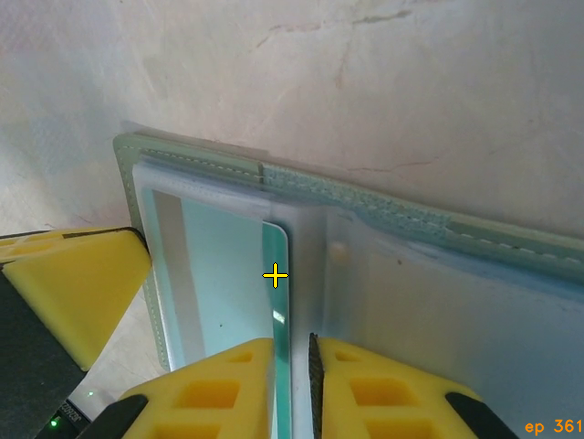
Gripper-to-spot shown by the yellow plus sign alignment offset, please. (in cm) left by 0.4, up by 2.1
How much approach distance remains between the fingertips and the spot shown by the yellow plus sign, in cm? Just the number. 0.6
